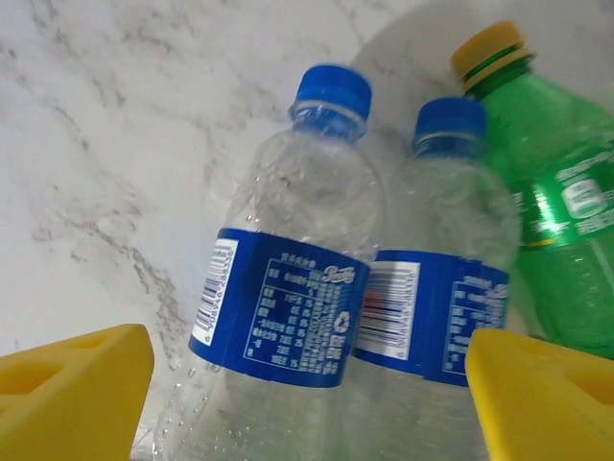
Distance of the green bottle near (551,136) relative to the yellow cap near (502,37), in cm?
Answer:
4.9cm
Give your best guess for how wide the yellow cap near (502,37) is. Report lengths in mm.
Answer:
18mm
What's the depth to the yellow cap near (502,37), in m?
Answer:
0.161m
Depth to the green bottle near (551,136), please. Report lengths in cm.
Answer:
14.8cm
